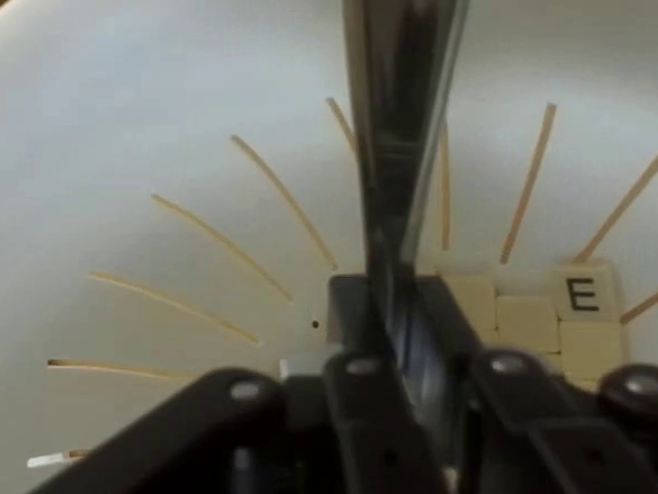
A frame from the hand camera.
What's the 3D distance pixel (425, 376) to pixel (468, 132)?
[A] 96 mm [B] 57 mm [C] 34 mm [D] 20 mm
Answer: A
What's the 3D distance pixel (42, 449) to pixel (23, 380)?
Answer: 21 mm
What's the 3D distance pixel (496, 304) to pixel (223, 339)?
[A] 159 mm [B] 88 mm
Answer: B
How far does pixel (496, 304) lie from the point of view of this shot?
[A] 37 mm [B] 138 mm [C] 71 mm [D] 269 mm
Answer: D
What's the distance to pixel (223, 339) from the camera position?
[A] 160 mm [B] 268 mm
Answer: B
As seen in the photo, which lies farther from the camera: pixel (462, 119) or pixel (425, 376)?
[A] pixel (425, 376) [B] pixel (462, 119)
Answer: B
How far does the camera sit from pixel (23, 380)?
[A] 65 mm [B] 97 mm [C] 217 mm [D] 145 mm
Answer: C
